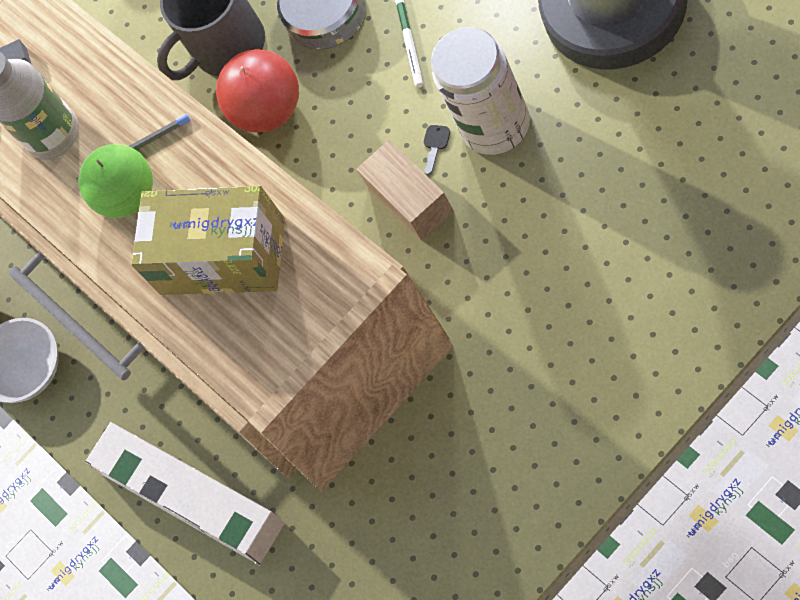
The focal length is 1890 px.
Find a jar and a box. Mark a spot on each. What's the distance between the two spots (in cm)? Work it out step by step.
Jar: pixel (480, 90), depth ≈ 167.5 cm
Box: pixel (209, 240), depth ≈ 155.4 cm
Gap across the image ≈ 26.6 cm
Depth gap = 167.5 - 155.4 = 12.1 cm
Distance = sqrt(gap across the image^2 + depth gap^2) = sqrt(26.6^2 + 12.1^2) = 29.2 cm
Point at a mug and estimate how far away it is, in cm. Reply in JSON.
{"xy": [211, 38], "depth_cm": 183.2}
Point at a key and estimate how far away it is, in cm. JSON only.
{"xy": [435, 143], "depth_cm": 180.1}
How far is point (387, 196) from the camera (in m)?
1.749
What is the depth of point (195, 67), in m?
1.885
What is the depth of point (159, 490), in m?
1.697
